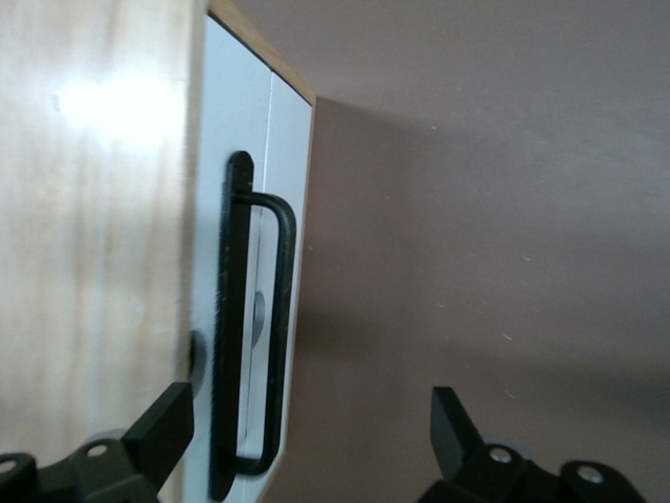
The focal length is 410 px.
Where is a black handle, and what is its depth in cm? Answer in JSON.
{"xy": [238, 198], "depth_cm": 20.3}
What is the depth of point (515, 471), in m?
0.100
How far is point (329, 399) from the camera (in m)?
0.393
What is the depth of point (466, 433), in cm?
11.8
